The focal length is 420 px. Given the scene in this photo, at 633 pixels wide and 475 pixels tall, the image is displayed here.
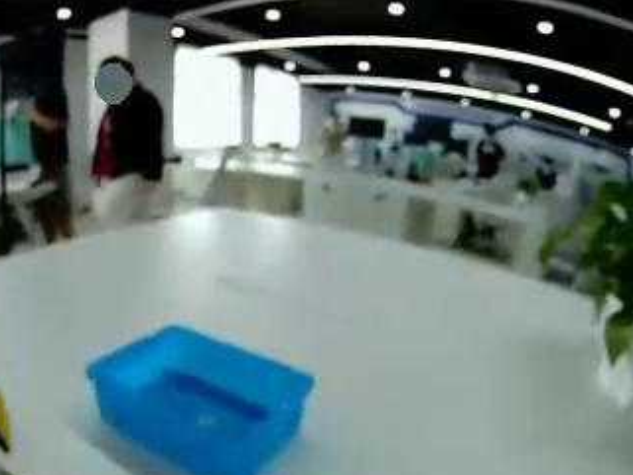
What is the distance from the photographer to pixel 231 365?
38.1cm

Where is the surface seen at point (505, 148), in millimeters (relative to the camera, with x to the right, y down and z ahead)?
(2473, -1196, 4919)

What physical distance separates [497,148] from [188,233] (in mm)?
4883

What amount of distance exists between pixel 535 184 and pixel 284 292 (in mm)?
4780

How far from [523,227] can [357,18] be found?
3109mm

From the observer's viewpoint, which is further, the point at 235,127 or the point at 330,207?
the point at 235,127

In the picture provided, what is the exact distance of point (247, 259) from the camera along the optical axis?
0.85 metres

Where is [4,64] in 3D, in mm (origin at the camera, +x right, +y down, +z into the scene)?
(-1310, -883, 1400)

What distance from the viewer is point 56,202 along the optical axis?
224.5cm

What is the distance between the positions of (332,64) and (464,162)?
2187mm

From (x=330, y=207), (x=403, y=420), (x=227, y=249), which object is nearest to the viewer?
(x=403, y=420)

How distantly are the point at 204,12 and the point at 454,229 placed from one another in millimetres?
3371

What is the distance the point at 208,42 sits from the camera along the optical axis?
481.1 cm

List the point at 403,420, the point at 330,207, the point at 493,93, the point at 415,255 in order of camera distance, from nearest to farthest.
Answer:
the point at 403,420
the point at 415,255
the point at 330,207
the point at 493,93

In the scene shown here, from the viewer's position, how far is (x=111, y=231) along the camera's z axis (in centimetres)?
98.6

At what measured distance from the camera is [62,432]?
28.4 cm

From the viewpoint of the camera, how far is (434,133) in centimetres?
521.0

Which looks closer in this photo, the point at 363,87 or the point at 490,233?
the point at 490,233

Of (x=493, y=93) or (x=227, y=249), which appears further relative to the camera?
(x=493, y=93)

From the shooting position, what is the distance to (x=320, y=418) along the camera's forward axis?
0.38m

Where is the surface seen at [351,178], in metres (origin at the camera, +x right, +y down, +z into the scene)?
(0.247, -0.396, 2.788)

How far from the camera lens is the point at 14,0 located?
2.69 meters

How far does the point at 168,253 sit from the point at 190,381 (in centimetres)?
50.0
